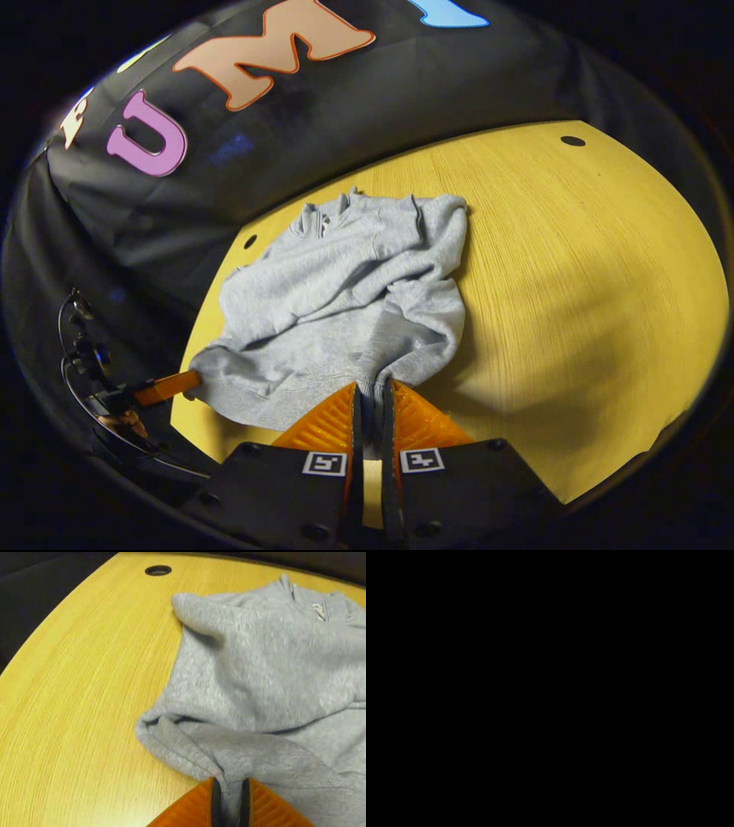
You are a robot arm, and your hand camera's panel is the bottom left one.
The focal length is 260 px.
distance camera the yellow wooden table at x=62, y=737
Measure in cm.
23.8
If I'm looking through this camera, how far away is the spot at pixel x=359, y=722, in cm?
22.0
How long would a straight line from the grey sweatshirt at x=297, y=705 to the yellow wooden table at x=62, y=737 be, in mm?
238
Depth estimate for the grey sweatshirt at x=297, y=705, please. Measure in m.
0.213
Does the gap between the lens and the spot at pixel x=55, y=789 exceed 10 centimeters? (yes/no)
Yes
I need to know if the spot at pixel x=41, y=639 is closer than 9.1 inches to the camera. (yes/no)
No
